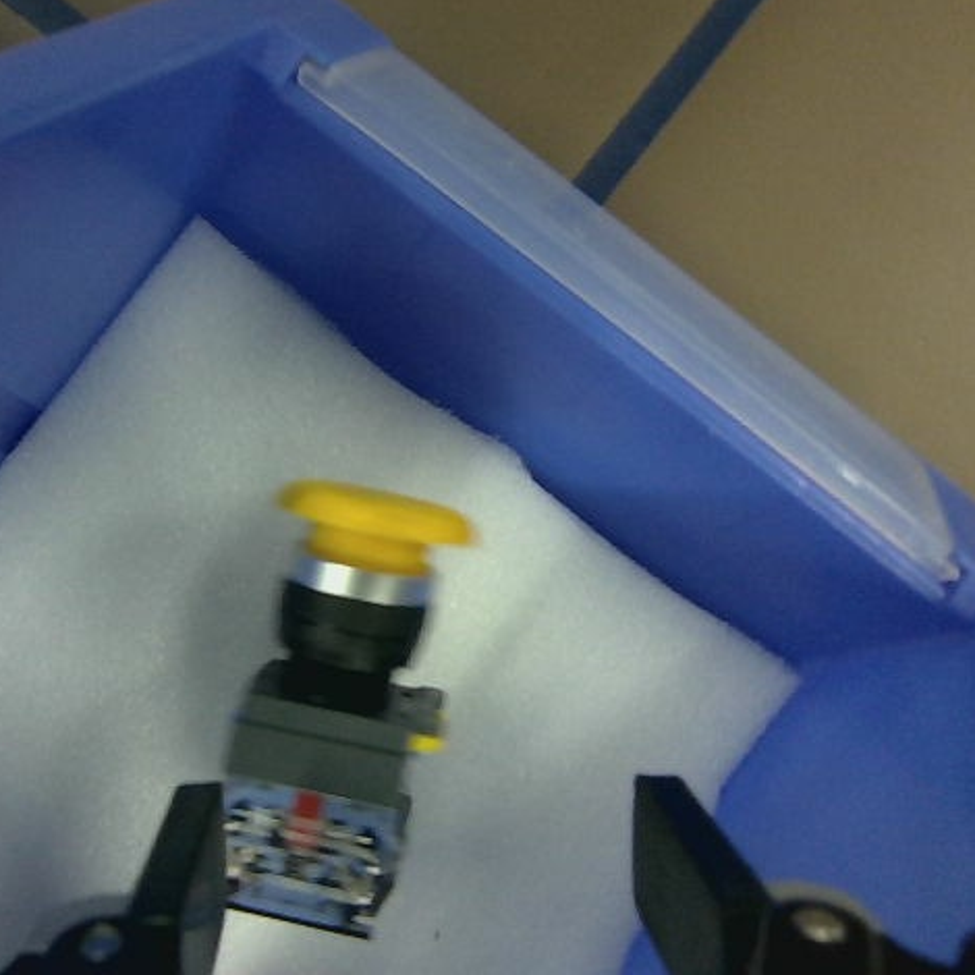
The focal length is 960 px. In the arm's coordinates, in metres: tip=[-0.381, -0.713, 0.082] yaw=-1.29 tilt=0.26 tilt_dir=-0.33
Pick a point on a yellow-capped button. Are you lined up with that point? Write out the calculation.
Yellow-capped button: pixel (345, 644)
Spot straight below the gripper: (411, 807)
Gap right in the image ≈ -0.010 m
Gap up in the image ≈ 0.029 m
Image right, in the arm's axes = (cos(yaw), sin(yaw)) = (cos(-1.29), sin(-1.29)) = (0.277, -0.961)
Image up, in the arm's axes = (-sin(yaw), cos(yaw)) = (0.961, 0.277)
Move = gap right × image right + gap up × image up = -0.010 × (0.277, -0.961) + 0.029 × (0.961, 0.277) = (0.025, 0.018) m
Goal = tip + move = (-0.381, -0.713) + (0.025, 0.018) = (-0.356, -0.695) m
Length of the move = √(0.025² + 0.018²) = 0.031 m
Lined up (within 0.02 m)? 0.031 ≥ 0.02, so no
